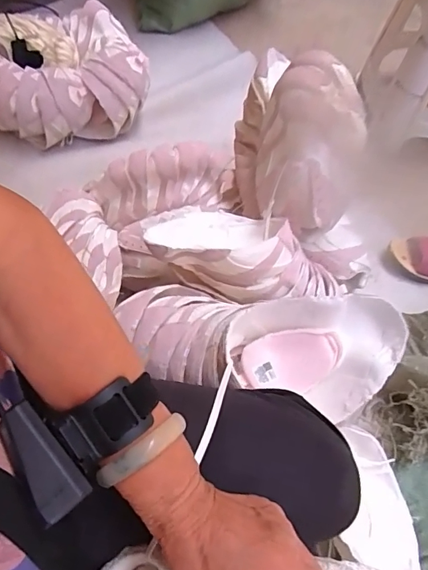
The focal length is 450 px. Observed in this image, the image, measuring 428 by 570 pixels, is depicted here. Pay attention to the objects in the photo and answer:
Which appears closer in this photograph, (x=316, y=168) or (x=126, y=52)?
(x=316, y=168)

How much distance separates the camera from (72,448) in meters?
0.26

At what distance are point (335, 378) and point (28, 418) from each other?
375mm

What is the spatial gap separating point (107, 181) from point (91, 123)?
1.167 ft

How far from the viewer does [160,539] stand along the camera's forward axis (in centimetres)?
25.9

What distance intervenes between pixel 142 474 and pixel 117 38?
3.308 ft

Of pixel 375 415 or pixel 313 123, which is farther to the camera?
pixel 375 415

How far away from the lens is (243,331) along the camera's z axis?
0.54m

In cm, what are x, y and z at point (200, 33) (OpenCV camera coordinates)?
(-4.7, -67.7, 123.5)

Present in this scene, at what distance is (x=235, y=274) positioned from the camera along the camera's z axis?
59.7cm

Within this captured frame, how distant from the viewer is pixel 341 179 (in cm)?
61.8

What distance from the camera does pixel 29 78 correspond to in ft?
3.06

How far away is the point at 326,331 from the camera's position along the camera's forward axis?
52.4cm

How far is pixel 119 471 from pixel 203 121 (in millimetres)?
974

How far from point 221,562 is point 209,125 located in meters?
0.99

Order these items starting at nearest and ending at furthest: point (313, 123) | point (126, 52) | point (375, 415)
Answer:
point (313, 123)
point (375, 415)
point (126, 52)

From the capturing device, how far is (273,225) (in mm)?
705

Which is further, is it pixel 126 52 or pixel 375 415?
pixel 126 52

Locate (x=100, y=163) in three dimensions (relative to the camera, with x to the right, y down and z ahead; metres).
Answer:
(-0.278, -0.284, 1.042)

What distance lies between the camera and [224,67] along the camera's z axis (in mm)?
1134

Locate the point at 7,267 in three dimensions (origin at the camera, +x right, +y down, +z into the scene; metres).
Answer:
(-0.119, -0.009, 0.241)

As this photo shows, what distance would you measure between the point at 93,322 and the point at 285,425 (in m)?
0.20

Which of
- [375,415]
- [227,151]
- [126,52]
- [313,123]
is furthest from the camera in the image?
[227,151]
